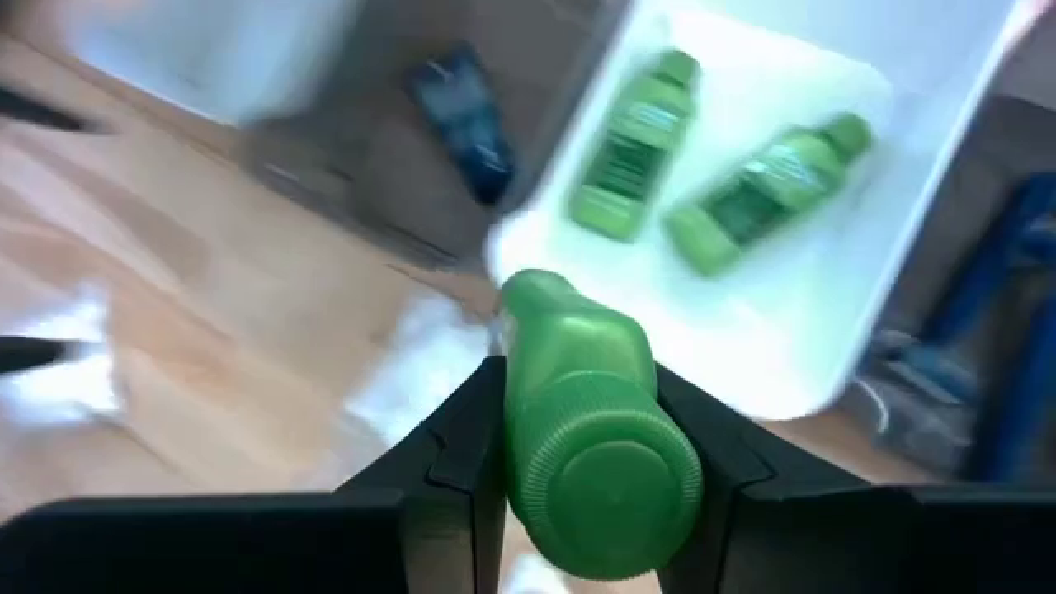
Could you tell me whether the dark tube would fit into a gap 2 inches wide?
Yep
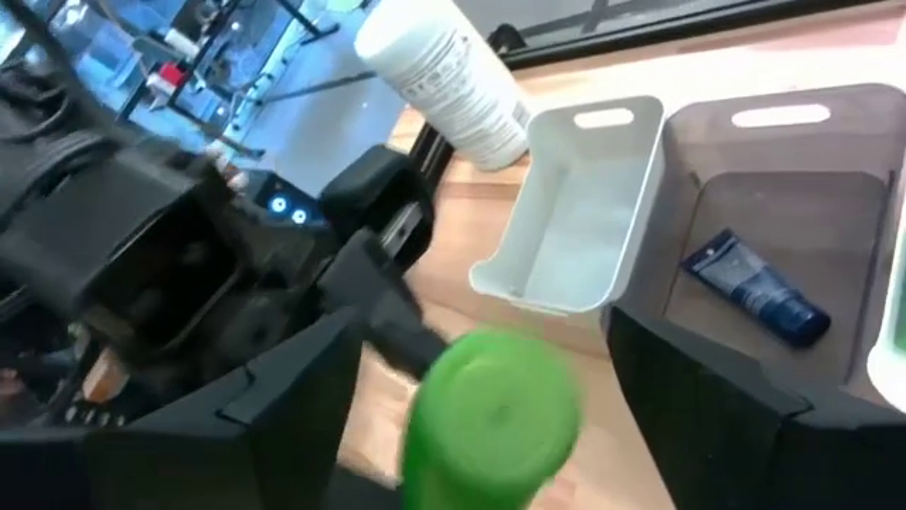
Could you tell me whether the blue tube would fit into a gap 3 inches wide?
Yep
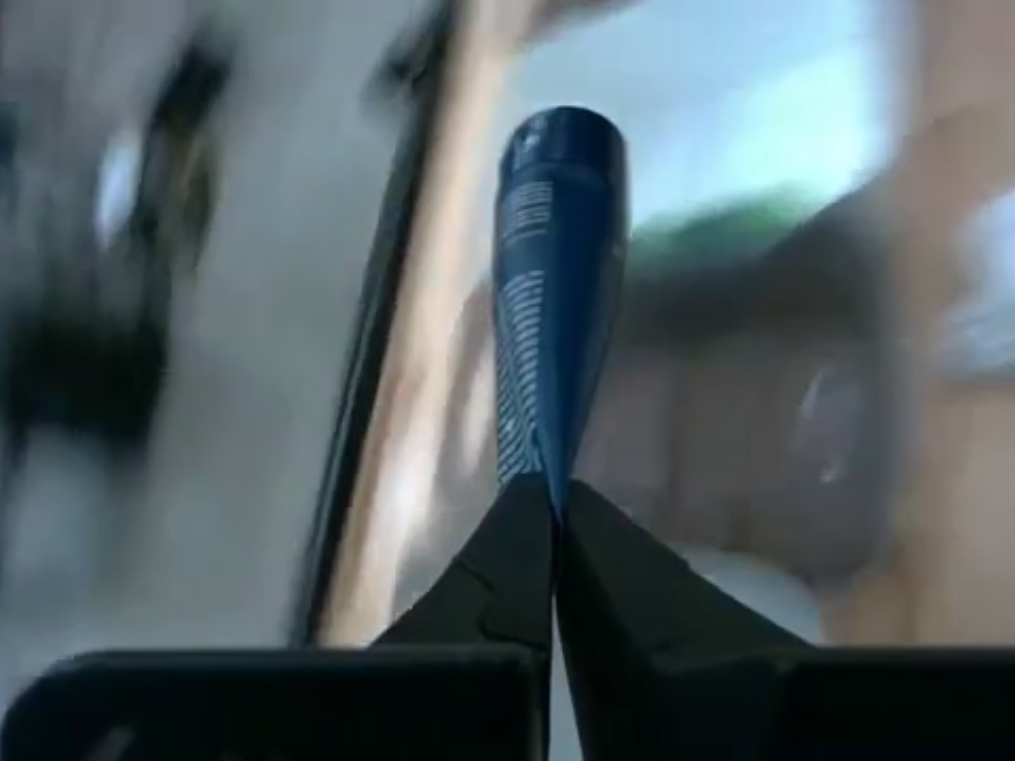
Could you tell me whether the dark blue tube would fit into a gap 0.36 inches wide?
Nope
